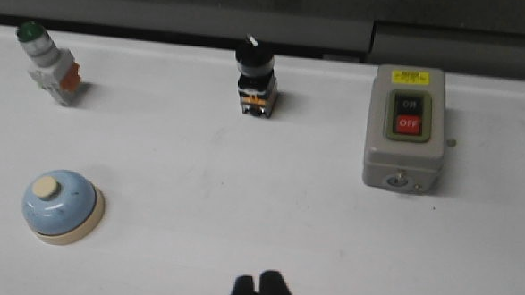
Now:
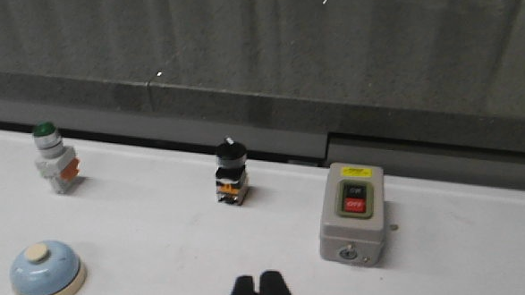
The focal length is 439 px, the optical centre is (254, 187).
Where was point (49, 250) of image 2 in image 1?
[60, 184]
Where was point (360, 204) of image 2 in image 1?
[415, 123]
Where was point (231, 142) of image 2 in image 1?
[254, 43]
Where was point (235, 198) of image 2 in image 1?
[263, 110]
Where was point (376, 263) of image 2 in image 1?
[429, 190]
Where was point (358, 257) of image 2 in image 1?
[408, 184]
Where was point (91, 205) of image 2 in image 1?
[100, 119]
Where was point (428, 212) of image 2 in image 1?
[493, 120]
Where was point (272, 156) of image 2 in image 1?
[304, 50]
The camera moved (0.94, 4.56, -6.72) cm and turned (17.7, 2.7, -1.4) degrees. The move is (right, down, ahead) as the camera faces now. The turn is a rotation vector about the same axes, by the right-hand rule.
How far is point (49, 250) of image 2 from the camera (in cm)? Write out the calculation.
Same point in image 1: (60, 184)
Lens distortion: small
Without the rotation = (60, 184) rotated by (-17.7, -2.7, 1.4) degrees = (23, 320)
Parallax in y = 320 − 250 = 70 px
Pixels from centre = 320 − 187 = 133 px
Depth = (focal length × move down − pixels from centre × move ahead) / parallax = (439 × 4.56 − 133 × (-6.72)) / 70 = (2001.84 − (-893.76)) / 70 = 2895.6 / 70 = 41.4 cm
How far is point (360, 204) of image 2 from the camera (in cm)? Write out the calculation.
Same point in image 1: (415, 123)
Lens distortion: small
Without the rotation = (415, 123) rotated by (-17.7, -2.7, 1.4) degrees = (392, 263)
Parallax in y = 263 − 204 = 59 px
Pixels from centre = 263 − 187 = 76 px
Depth = (focal length × move down − pixels from centre × move ahead) / parallax = (439 × 4.56 − 76 × (-6.72)) / 59 = (2001.84 − (-510.72)) / 59 = 2512.56 / 59 = 42.6 cm
